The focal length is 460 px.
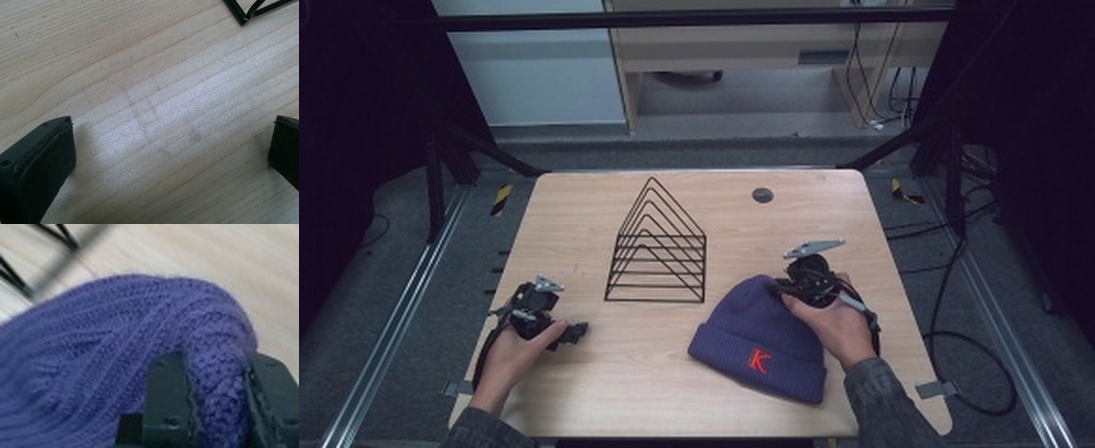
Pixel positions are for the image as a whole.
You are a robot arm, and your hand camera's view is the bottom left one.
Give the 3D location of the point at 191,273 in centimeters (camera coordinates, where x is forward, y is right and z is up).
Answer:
(21.9, 2.0, 3.0)

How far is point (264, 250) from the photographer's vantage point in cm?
21.8

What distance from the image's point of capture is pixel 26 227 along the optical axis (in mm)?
249

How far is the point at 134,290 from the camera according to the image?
0.522ft

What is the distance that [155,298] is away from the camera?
0.150 meters

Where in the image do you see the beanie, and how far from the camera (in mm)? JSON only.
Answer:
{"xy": [76, 413], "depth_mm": 162}

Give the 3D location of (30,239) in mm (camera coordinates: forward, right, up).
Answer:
(244, -62, 50)

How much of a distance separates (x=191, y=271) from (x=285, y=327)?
0.053 m

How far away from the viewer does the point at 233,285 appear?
21.2cm

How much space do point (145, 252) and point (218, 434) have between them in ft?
0.497

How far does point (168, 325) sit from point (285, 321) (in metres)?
0.082

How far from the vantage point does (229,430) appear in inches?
3.58

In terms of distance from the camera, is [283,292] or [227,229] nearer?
[283,292]

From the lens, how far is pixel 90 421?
158 millimetres

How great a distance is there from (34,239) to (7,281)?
1.10 inches

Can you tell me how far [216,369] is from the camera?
0.102m

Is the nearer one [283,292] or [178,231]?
[283,292]
